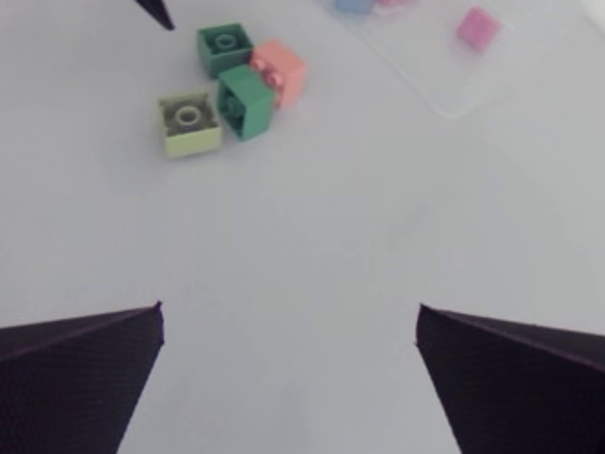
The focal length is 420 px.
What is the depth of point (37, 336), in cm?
5.8
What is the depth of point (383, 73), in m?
0.301
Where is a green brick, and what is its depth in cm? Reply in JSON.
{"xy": [245, 93], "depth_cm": 22.6}
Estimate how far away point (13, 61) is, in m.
0.249
